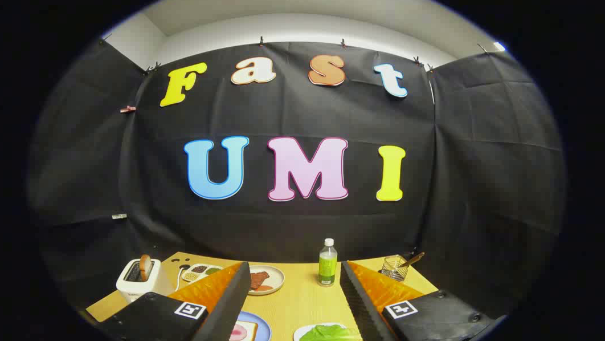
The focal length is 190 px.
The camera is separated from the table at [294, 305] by 17 inches.
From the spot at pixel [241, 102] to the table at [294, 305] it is 39 inches.
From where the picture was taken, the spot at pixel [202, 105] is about 32 inches away.
